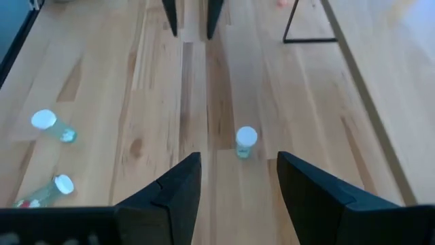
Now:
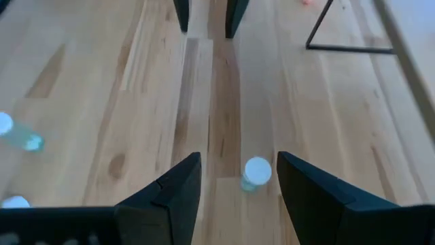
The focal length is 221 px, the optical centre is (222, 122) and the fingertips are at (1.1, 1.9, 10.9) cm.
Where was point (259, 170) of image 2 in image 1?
[249, 136]
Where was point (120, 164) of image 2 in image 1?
[139, 145]
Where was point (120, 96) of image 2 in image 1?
[132, 94]
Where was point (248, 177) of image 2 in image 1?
[240, 142]
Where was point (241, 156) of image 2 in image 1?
[235, 132]
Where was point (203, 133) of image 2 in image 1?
[203, 119]
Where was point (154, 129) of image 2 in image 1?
[163, 118]
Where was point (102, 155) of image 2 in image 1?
[123, 142]
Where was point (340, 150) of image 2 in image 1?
[315, 122]
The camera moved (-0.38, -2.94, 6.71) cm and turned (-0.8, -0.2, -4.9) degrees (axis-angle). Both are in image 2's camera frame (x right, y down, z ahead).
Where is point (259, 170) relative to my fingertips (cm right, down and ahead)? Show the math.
Match in image 1: (249, 136)
Lens distortion: small
Without the rotation = (249, 136) rotated by (0.8, 0.2, 4.9) degrees = (249, 135)
Disparity in y = 135 - 170 = -35 px
Pixels from centre = 135 - 122 = 13 px
Depth = (focal length * move down - pixels from centre * move ahead) / disparity = (221 * (-2.94) - 13 * 6.71) / (-35) = (-649.74 - 87.23) / (-35) = -736.97 / (-35) = 21.1 cm
Right of the camera = (x - centre x) * depth / focal length = (259 - 222) * 21.1 / 221 = 3.5 cm
Down from the camera = (y - centre y) * depth / focal length = (170 - 122) * 21.1 / 221 = 4.6 cm
Offset = (right, down, depth) - fingertips = (3.5, 4.6, 21.1) - (1.1, 1.9, 10.9) = (2.4, 2.7, 10.2) cm
If I closed now, would that point be between the fingertips? no
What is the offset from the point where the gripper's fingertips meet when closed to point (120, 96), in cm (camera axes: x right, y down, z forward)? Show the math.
Match in image 1: (132, 94)
Lens distortion: small
Without the rotation = (132, 94) rotated by (0.8, 0.2, 4.9) degrees = (136, 83)
Disparity in x = 136 - 120 = 16 px
Pixels from centre = 136 - 222 = -86 px
Depth = (focal length * move right - pixels from centre * move ahead) / disparity = (221 * (-0.38) - (-86) * 6.71) / 16 = (-83.98 - (-577.06)) / 16 = 493.08 / 16 = 30.8 cm
Right of the camera = (x - centre x) * depth / focal length = (120 - 222) * 30.8 / 221 = -14.2 cm
Down from the camera = (y - centre y) * depth / focal length = (96 - 122) * 30.8 / 221 = -3.6 cm
Offset = (right, down, depth) - fingertips = (-14.2, -3.6, 30.8) - (1.1, 1.9, 10.9) = (-15.3, -5.5, 19.9) cm
If I closed now, would that point be between the fingertips? no
